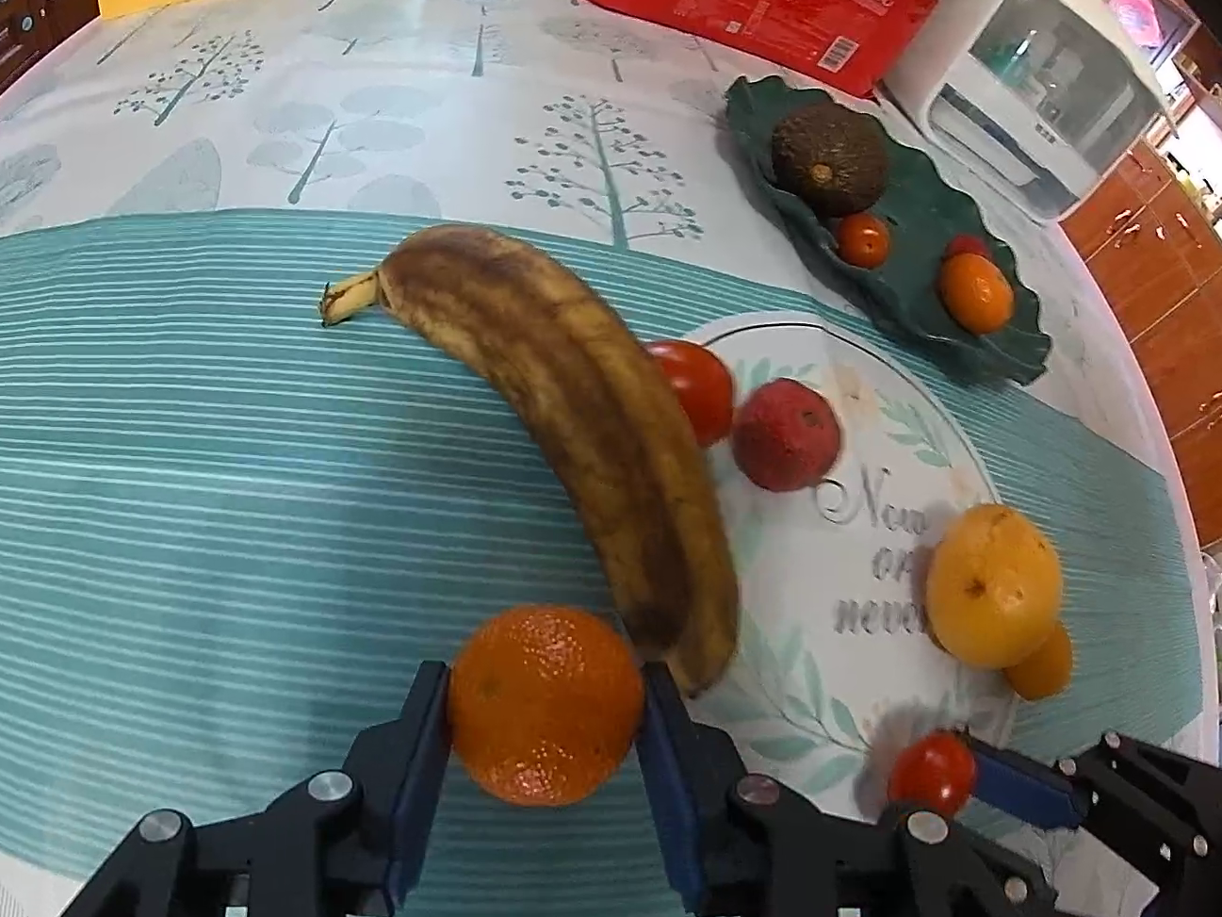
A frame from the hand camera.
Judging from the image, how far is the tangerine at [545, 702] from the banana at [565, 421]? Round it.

0.06 m

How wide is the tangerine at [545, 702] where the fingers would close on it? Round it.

0.04 m

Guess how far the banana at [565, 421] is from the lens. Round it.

0.13 m

